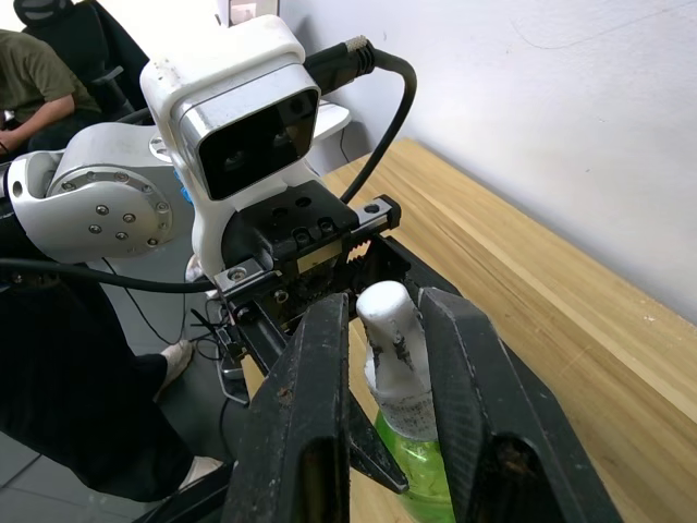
Kindly provide the distance between point (253,215) and point (611,457). (in cm)
22.2

For this image, determine the depth of point (253,215). (in cm)
16.2

Determine whether point (663,131) is located at a distance greater than 40cm from the camera. Yes or no?
No.

Range to point (258,83)? (in cm)
11.5

Point (215,97) is it farther from camera than point (500,84)? Yes or no?
No.

Where along the depth axis is point (225,178), counting from the camera? (in cm)
13.5

Tell me how far into the scene point (611,457) sits, measured from the camera. (in cm)
22.2

